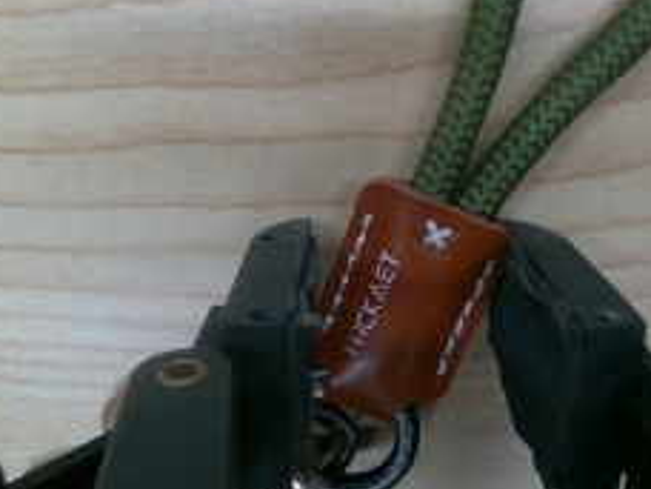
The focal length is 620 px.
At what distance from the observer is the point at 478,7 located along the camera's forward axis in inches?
3.56

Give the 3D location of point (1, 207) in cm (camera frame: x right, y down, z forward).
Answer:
(-5.5, -0.6, 10.8)

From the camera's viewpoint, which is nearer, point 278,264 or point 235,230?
point 278,264

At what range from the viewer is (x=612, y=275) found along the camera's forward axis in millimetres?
105

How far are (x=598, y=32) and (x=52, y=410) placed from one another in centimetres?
11.7

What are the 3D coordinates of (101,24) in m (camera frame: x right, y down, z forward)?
(-0.034, -0.034, 0.097)

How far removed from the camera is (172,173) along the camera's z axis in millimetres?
104

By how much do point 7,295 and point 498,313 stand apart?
0.086m

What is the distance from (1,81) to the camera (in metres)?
0.100

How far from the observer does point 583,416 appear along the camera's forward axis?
71mm

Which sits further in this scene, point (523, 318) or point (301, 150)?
point (301, 150)

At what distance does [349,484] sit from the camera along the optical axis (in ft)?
0.310

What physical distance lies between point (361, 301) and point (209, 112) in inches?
1.61

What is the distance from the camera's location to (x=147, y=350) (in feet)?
0.378

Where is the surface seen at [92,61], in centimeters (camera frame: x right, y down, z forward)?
(-3.6, -2.9, 9.9)

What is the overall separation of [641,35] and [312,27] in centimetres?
4.9

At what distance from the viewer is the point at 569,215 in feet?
0.336

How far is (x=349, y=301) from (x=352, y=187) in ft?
0.086

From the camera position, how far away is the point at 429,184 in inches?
3.73

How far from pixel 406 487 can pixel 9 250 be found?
86mm

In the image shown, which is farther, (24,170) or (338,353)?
(24,170)
